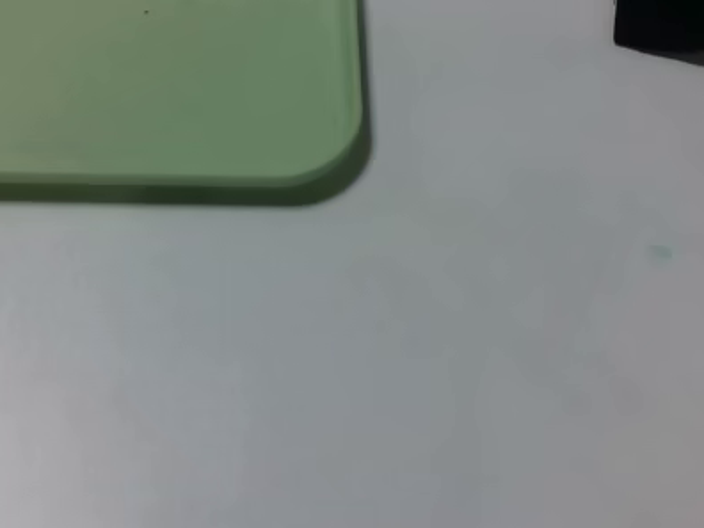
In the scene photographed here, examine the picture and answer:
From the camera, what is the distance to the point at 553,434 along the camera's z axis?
1.228 ft

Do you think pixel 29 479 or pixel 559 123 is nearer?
pixel 29 479

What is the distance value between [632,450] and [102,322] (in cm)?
18.6

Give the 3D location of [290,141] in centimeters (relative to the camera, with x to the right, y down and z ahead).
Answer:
(-2.4, -4.7, 41.5)

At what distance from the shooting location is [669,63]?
457 mm

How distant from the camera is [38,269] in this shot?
38.4cm

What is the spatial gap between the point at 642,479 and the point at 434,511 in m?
0.07

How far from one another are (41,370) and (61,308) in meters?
0.02

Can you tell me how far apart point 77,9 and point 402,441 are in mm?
219

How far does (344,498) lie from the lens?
0.36 metres

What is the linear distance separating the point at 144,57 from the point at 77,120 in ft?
0.13

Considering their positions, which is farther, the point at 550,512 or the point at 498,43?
the point at 498,43

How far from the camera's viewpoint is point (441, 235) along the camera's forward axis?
407 mm

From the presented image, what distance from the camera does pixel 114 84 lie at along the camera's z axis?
42.0cm

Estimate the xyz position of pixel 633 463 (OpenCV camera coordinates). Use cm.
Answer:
(9.4, 6.6, 37.2)

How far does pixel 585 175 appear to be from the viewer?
42.6 cm

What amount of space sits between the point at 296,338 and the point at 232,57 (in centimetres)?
12.4

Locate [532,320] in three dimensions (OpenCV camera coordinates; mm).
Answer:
(65, 20, 394)

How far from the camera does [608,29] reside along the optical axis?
46.2cm

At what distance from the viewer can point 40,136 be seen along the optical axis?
0.41 metres

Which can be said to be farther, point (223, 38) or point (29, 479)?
point (223, 38)
